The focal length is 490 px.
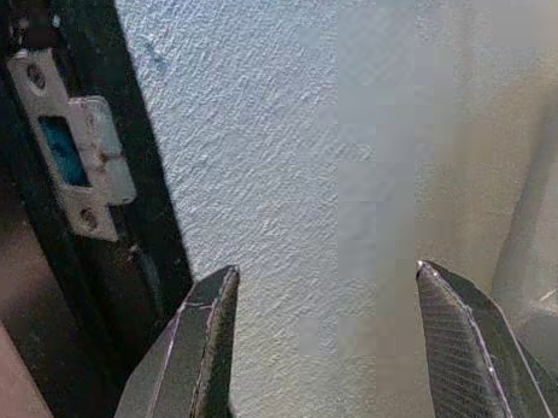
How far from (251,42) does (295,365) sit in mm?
239

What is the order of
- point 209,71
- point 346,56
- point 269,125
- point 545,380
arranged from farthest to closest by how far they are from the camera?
1. point 346,56
2. point 269,125
3. point 209,71
4. point 545,380

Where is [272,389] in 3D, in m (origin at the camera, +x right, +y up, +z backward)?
(-0.005, -0.134, -0.359)

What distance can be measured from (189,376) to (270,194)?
0.243 metres

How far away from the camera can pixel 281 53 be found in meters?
0.299

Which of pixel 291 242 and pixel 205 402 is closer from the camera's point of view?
pixel 205 402

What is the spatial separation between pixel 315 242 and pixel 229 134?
131mm

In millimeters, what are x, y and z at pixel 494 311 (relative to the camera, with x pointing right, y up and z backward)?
(37, -18, -84)

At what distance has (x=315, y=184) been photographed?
1.172ft

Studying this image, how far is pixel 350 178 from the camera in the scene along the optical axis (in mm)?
400

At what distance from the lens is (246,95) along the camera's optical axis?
27.9 cm

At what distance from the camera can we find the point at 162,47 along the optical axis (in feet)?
0.734

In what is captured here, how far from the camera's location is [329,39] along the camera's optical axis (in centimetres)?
34.2

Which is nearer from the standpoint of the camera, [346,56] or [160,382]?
[160,382]

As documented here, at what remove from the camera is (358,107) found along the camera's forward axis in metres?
0.391

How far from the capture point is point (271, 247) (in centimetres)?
32.5

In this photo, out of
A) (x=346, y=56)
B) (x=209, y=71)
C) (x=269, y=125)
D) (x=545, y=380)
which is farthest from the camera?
(x=346, y=56)

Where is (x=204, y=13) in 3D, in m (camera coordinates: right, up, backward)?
(-0.037, 0.095, -0.241)

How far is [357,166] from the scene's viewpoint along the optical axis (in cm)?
40.6

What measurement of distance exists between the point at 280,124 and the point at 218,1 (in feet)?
0.285

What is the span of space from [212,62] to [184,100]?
0.090ft

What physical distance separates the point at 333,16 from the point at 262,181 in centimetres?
13.0

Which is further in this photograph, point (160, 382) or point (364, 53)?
point (364, 53)
